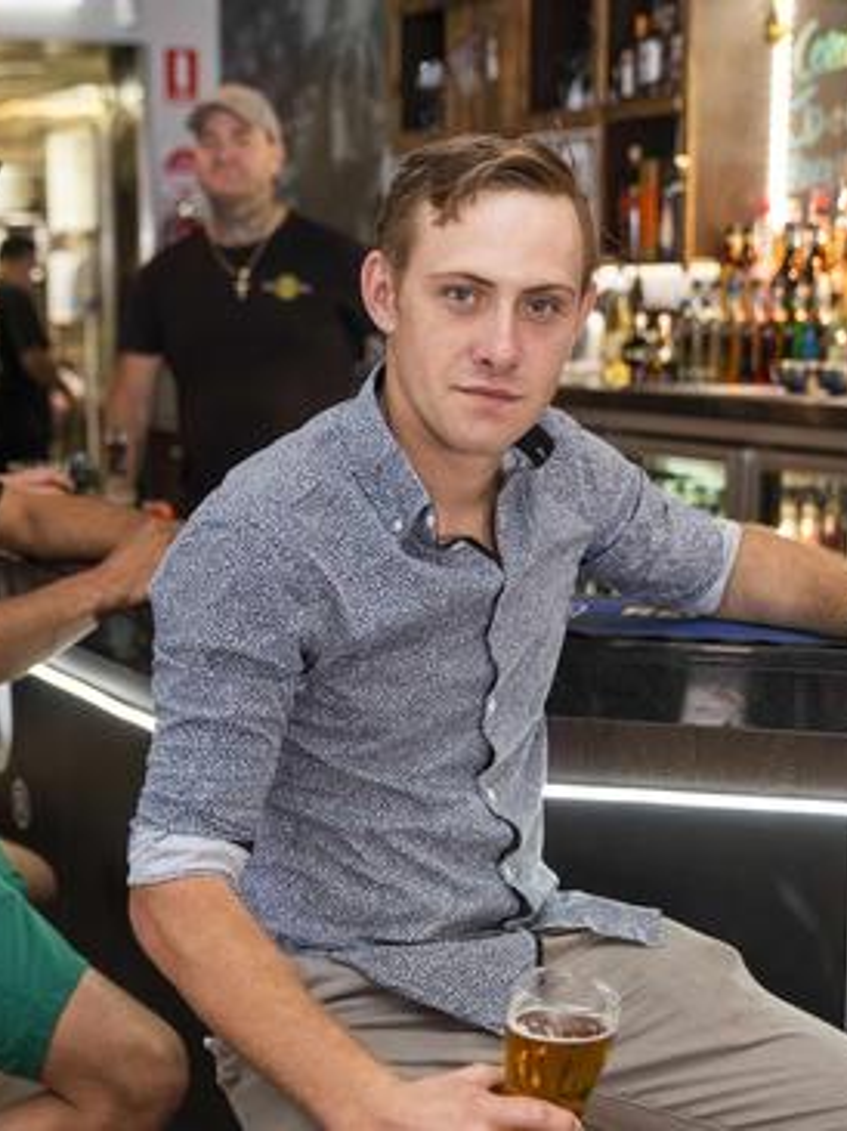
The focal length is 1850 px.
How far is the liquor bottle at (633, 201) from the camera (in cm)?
609.0
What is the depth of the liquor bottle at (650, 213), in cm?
600.0
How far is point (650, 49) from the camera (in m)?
5.85
